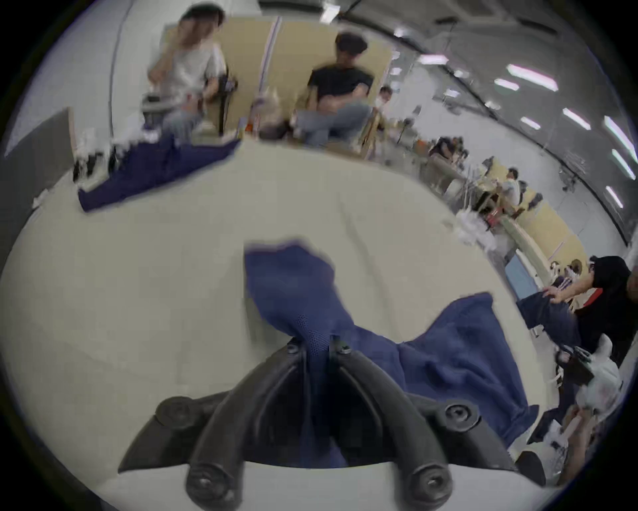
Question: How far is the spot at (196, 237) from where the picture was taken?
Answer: 27.7 centimetres

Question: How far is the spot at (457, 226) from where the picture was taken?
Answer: 61.0 centimetres

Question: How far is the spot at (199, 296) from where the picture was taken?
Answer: 21.3 centimetres

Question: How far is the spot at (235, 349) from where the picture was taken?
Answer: 18.4 centimetres

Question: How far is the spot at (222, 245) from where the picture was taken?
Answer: 28.0 centimetres

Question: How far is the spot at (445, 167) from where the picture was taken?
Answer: 295.6 centimetres

